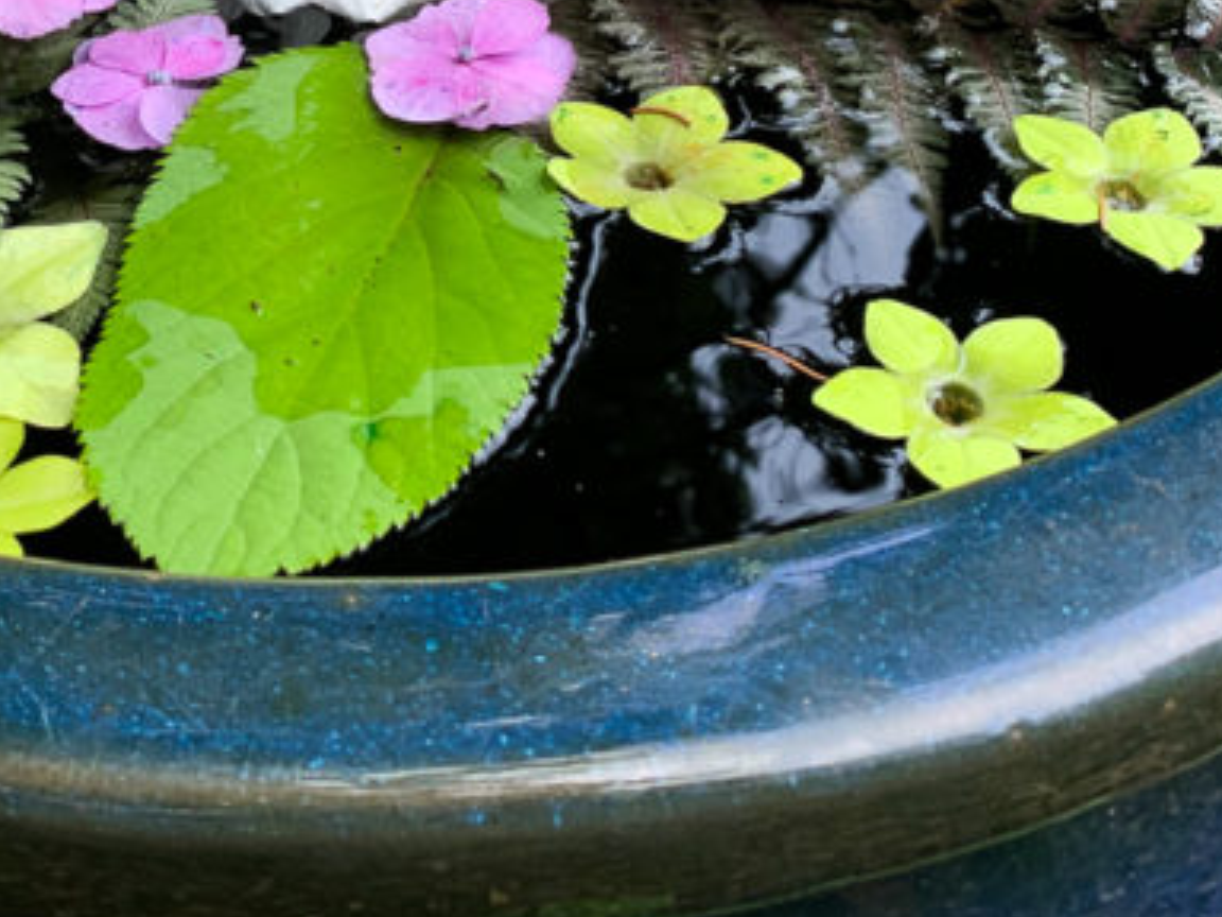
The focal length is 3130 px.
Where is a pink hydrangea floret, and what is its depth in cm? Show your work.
Location: (472, 62)
Opposite edges: (370, 68), (574, 55)
Size in pixels = sqrt((574 - 370)^2 + (68 - 55)^2) = 204 px
Real size: about 3.3 cm
Distance = focal length * real size / size in pixels = 3130 * 3.3 / 204 = 50.6 cm
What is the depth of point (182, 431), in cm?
44.9
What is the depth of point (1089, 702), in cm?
40.9
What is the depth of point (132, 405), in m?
0.46
